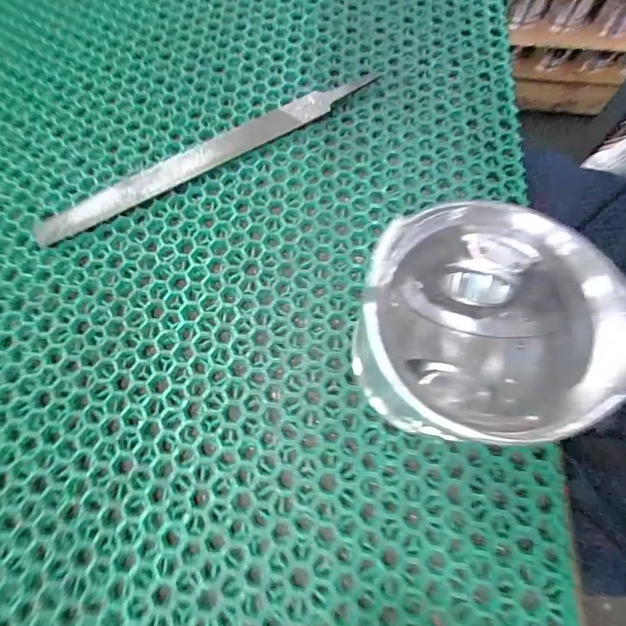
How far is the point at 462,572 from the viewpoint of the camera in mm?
172

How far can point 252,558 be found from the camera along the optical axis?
6.92 inches

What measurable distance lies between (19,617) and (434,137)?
345 mm

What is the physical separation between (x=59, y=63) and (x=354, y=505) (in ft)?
1.828

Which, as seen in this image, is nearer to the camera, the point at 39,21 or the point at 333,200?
the point at 333,200

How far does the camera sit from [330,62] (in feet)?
0.877

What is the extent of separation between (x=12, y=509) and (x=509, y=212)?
0.869 feet

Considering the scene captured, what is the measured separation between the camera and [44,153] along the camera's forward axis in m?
0.250

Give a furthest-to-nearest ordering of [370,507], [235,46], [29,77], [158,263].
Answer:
[29,77]
[235,46]
[158,263]
[370,507]

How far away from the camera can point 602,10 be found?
2.551 ft

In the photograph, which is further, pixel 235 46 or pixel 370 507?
pixel 235 46

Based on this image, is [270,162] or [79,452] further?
[270,162]

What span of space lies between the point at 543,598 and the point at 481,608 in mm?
28

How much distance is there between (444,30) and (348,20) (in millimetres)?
72

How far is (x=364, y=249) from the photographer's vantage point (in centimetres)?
22.3

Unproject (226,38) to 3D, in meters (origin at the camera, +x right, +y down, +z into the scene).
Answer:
(-0.064, -0.203, 0.275)

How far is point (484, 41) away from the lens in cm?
27.0

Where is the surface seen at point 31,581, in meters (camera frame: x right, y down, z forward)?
(-0.132, 0.126, 0.175)

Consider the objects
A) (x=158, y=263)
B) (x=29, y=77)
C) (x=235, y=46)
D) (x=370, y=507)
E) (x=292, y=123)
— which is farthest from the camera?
(x=29, y=77)

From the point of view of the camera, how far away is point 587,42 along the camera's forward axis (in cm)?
83.6

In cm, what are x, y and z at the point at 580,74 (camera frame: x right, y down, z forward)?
(65.4, -58.4, 90.7)

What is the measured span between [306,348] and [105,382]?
4.38 inches

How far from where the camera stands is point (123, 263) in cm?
22.4
